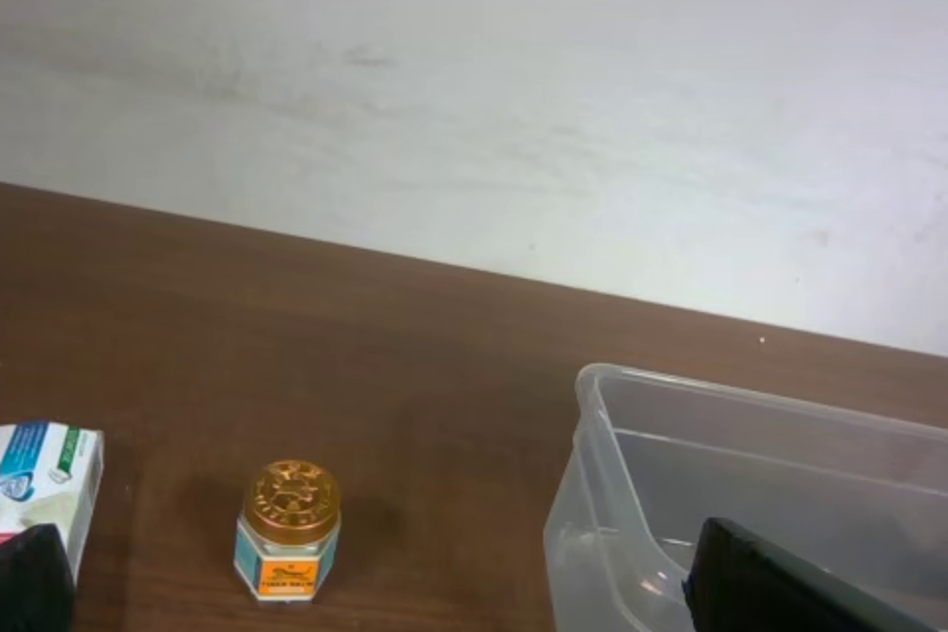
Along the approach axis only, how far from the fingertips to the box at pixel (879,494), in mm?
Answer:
178 mm
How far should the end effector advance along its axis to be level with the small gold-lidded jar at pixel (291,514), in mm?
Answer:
126 mm
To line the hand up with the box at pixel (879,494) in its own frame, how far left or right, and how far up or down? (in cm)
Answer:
Right by 24.5 cm and down by 14.1 cm
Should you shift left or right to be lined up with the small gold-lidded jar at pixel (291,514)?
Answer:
Left
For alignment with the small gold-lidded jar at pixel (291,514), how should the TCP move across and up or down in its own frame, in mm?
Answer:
Left by 38 mm and down by 106 mm
